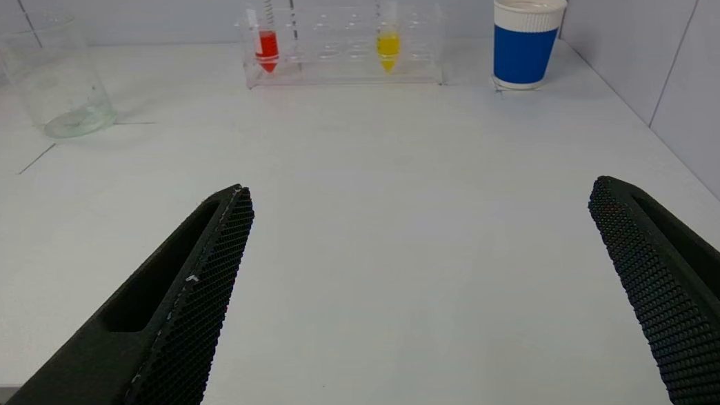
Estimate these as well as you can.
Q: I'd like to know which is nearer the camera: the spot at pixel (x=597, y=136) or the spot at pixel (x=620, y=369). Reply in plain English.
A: The spot at pixel (x=620, y=369), it seems.
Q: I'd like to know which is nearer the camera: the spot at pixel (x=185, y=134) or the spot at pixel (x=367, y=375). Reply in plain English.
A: The spot at pixel (x=367, y=375), it seems.
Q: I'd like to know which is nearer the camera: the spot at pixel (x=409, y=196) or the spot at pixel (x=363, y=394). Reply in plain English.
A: The spot at pixel (x=363, y=394), it seems.
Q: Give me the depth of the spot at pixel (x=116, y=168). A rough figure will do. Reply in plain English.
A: 41cm or so.
